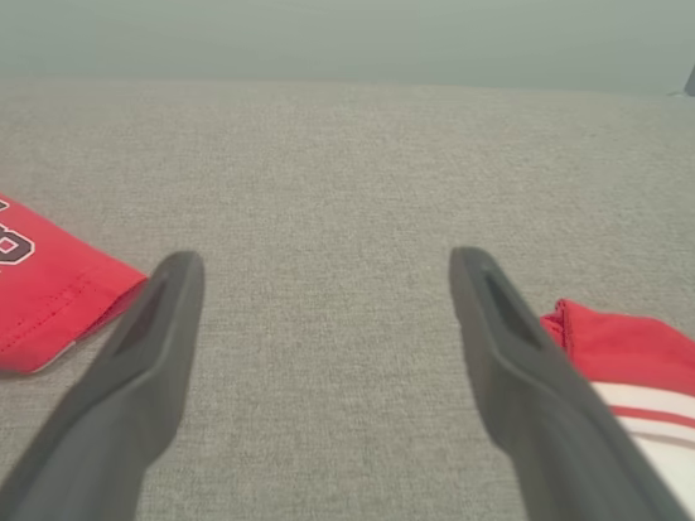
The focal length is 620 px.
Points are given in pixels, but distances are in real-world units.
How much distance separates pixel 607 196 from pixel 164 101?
0.29 metres

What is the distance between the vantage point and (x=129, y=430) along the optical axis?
2.91 inches

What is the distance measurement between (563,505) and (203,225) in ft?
0.82

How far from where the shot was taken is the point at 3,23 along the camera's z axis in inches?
27.36

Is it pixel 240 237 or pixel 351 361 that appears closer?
pixel 351 361

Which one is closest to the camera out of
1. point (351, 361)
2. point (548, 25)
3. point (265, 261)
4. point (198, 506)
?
point (198, 506)

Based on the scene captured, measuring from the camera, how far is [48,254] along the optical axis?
0.799ft

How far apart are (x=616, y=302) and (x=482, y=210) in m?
0.08

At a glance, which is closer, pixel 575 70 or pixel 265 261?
pixel 265 261

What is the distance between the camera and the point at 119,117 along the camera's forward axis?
384 mm

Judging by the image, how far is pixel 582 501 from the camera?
0.07m

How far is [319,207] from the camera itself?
31.4cm

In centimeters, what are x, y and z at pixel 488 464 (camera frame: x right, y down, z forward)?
(4.8, 7.0, 21.6)

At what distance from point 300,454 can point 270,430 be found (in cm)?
1.4

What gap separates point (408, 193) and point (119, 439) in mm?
271

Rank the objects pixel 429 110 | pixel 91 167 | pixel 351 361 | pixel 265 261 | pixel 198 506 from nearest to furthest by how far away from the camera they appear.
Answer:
pixel 198 506, pixel 351 361, pixel 265 261, pixel 91 167, pixel 429 110

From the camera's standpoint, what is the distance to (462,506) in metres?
0.20

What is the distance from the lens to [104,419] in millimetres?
72

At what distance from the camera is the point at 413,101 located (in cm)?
44.1

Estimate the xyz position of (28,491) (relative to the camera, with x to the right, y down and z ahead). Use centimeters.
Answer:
(-3.2, 2.4, 6.3)

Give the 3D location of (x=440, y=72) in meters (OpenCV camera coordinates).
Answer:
(0.121, -0.241, 0.786)

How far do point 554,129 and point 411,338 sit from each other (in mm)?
231

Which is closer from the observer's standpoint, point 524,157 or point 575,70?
point 524,157
